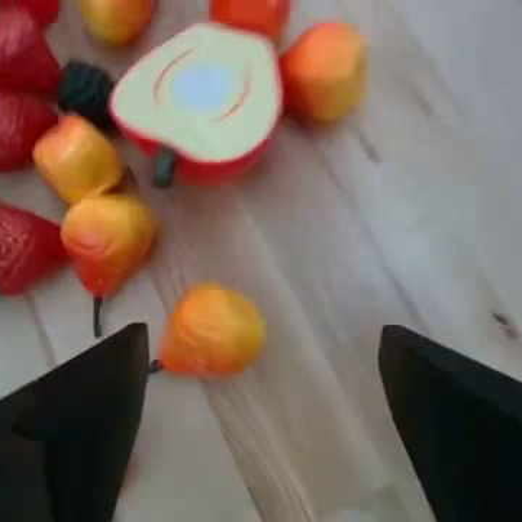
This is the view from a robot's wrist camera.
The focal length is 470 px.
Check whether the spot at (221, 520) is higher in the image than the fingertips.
no
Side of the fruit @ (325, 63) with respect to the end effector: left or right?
right
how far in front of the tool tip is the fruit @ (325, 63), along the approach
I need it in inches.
2.7 inches
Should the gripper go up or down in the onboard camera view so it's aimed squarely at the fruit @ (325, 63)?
up
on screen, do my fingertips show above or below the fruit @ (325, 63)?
below
